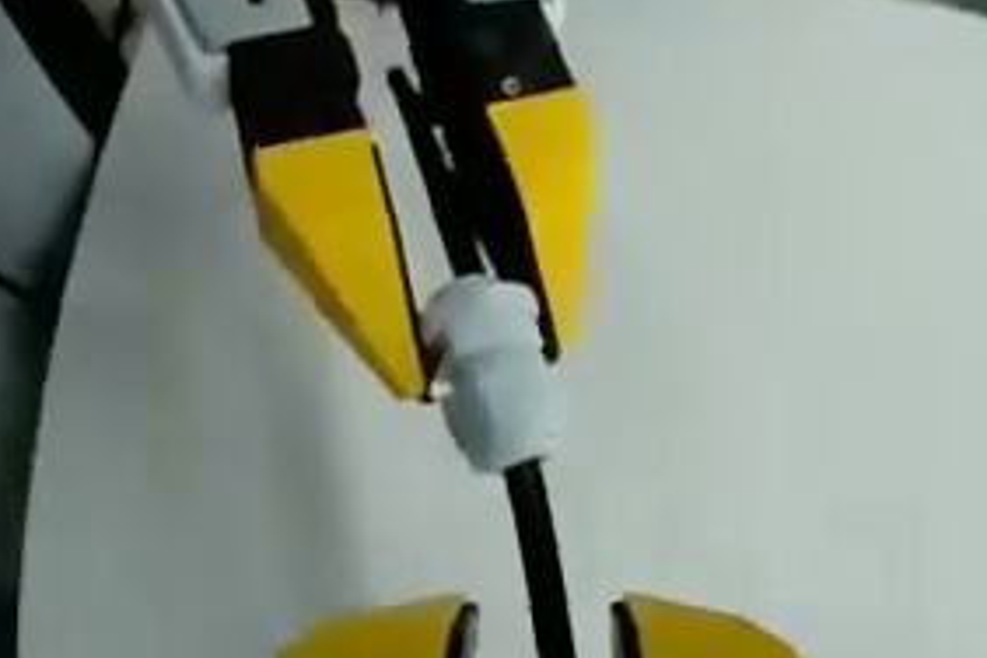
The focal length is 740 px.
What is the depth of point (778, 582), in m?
0.223
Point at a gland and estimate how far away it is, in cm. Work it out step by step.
Position in the image: (491, 372)
Opposite edges: (463, 278), (516, 464)
Apparent span = √((516 - 463)² + (464 - 278)²) = 193 px
Physical span ≈ 3.2 cm
Distance = focal length × physical span / apparent span = 740 × 3.2 / 193 = 12.3 cm
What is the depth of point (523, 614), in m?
0.206
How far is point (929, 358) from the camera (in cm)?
30.6
